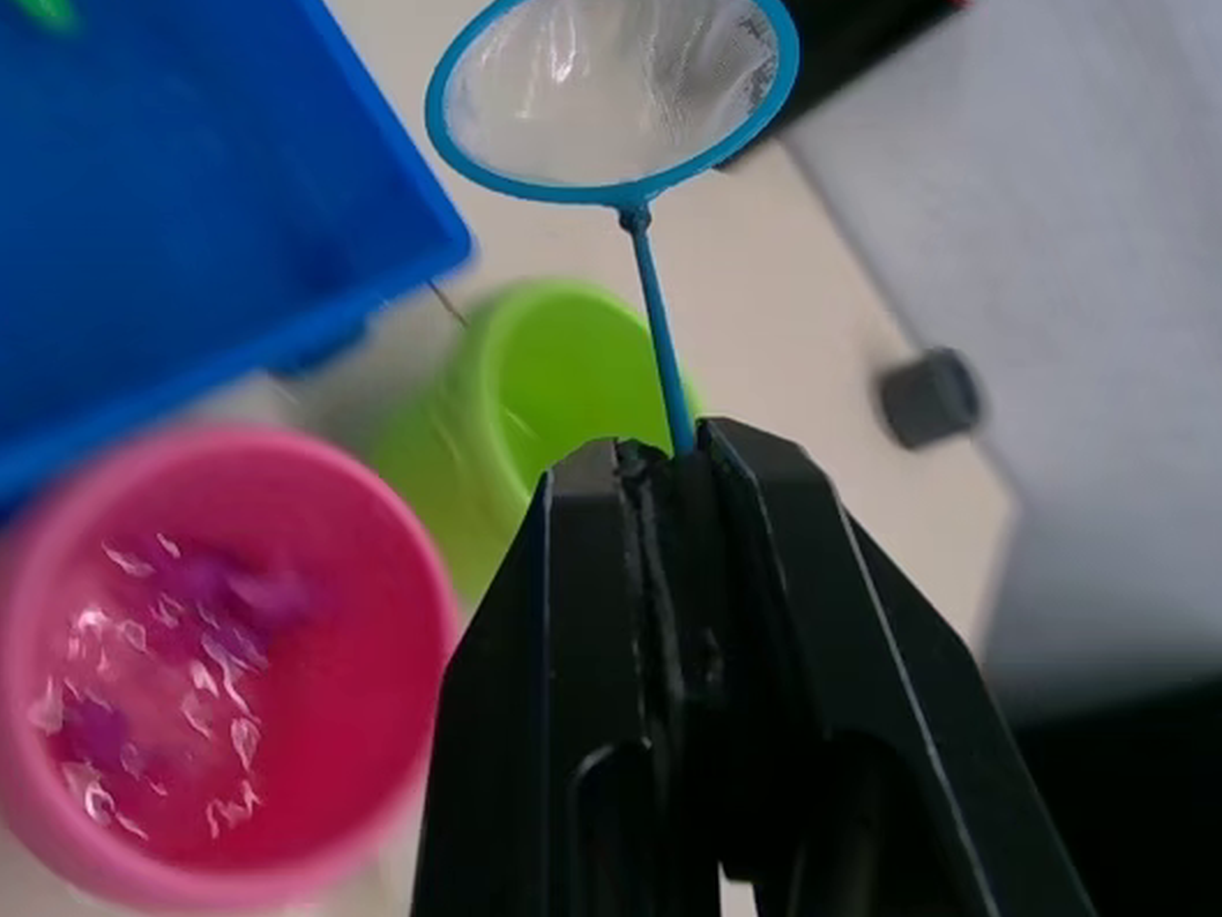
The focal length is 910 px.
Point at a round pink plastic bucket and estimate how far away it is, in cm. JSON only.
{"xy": [264, 493], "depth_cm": 25.5}
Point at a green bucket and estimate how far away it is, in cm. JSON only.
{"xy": [550, 331], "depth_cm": 34.1}
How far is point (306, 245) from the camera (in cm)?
36.1
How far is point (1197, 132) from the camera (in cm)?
58.2
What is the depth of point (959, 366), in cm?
68.5
